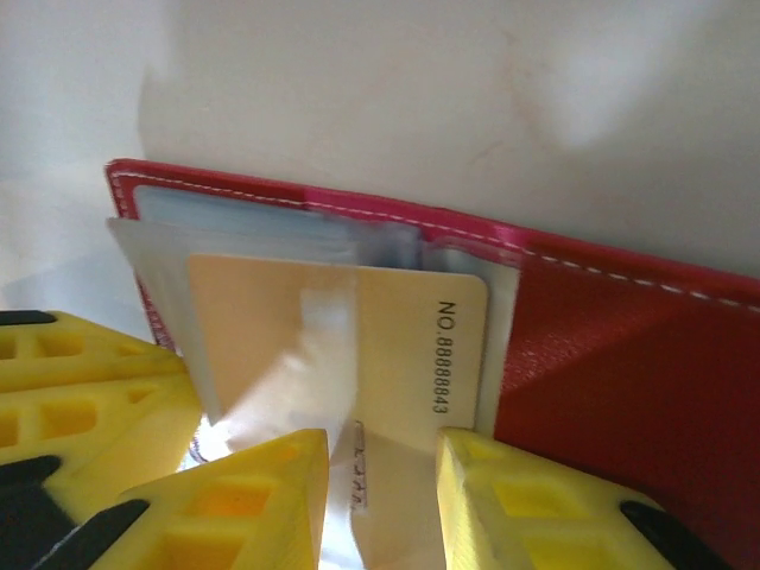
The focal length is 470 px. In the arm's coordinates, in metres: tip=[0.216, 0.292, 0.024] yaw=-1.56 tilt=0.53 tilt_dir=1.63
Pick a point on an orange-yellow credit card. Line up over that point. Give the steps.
Orange-yellow credit card: pixel (404, 344)
Where the gripper would land: (384, 451)
Error right in the image ≈ 0.002 m
Error up in the image ≈ 0.027 m
Image right, in the arm's axes = (cos(yaw), sin(yaw)) = (cos(-1.56), sin(-1.56)) = (0.011, -1.000)
Image up, in the arm's axes = (-sin(yaw), cos(yaw)) = (1.000, 0.011)
Move = error right * image right + error up * image up = 0.002 * (0.011, -1.000) + 0.027 * (1.000, 0.011) = (0.027, -0.002) m
New position = tip + move = (0.216, 0.292) + (0.027, -0.002) = (0.243, 0.290) m
Distance to move = sqrt(0.027^2 + (-0.002)^2) = 0.027 m
Already lined up (within 0.02 m)? 0.027 >= 0.02, so no
